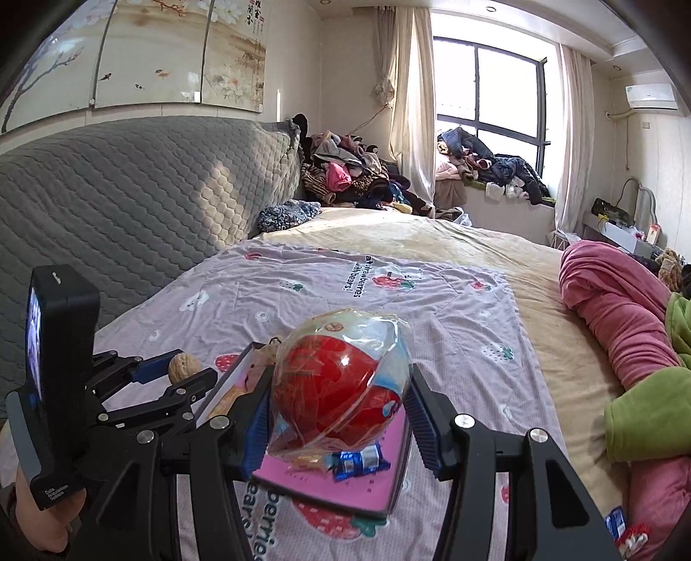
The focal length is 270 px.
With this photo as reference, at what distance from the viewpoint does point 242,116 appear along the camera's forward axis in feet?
4.052

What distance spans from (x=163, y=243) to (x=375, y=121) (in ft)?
7.258

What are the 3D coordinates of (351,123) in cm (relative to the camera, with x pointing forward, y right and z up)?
(213.0, 8.3, 171.8)

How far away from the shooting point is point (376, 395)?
79mm

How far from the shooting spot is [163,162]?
65.7 cm

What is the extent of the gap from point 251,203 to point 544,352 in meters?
1.273

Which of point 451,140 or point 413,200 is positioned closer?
point 413,200

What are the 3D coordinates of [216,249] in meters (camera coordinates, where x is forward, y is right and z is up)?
(0.973, -0.512, 0.212)

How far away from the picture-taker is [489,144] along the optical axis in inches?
94.07

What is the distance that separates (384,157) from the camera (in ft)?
7.202

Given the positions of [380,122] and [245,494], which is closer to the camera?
[245,494]

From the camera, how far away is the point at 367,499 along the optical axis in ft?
0.850

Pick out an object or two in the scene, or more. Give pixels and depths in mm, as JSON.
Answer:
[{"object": "walnut", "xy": [184, 367], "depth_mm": 181}, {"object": "tray", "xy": [367, 488], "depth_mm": 274}]

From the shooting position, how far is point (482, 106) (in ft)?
7.192

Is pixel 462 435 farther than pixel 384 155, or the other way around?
pixel 384 155

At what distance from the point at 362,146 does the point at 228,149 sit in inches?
57.71

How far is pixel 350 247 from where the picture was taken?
97.2cm

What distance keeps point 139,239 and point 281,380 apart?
0.842 m
